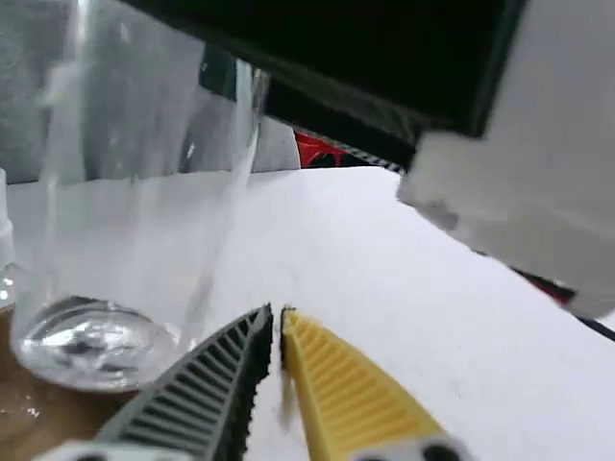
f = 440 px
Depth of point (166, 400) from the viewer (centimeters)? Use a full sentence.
From the viewpoint of this photo, point (166, 400) is 8.5 cm away.
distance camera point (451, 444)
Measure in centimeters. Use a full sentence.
Point (451, 444) appears at a camera distance of 7.6 cm.
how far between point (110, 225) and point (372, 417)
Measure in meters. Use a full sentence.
The actual distance between point (110, 225) and point (372, 417) is close to 0.312 m.
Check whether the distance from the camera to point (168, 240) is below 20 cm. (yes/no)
no
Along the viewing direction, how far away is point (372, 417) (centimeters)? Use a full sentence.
Measured from the camera, point (372, 417) is 8.6 cm away.
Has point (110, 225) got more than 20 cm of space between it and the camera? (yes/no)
yes
